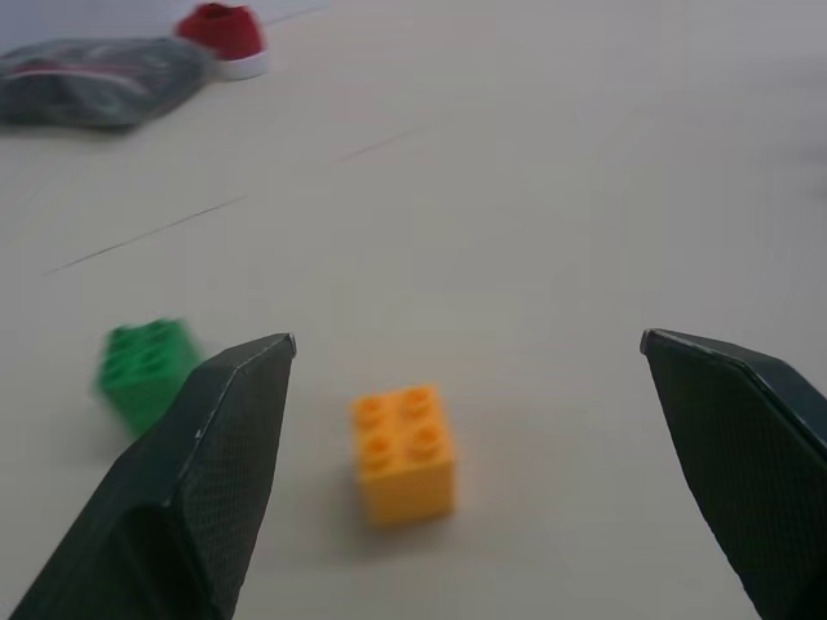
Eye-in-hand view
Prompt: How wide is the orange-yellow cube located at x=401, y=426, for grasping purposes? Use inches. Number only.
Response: 1.1

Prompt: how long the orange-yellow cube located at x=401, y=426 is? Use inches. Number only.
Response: 1.7

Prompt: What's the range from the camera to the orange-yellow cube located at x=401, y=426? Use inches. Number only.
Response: 6.1

